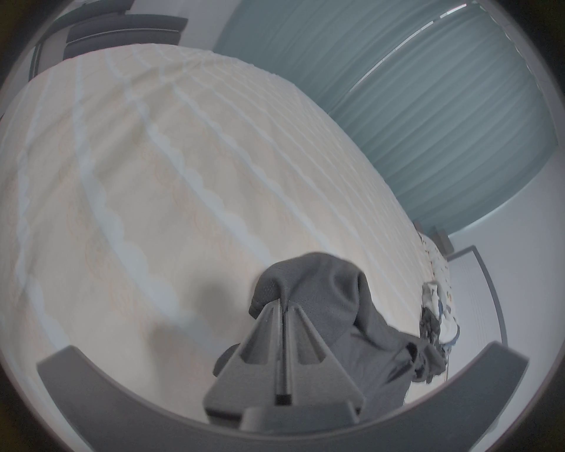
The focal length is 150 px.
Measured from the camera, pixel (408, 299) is 30cm away.
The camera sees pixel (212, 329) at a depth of 8cm.
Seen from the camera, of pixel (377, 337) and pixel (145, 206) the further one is pixel (377, 337).
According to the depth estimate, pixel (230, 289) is 10cm from the camera.
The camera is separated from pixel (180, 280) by 8cm.
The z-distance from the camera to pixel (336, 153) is 43cm.
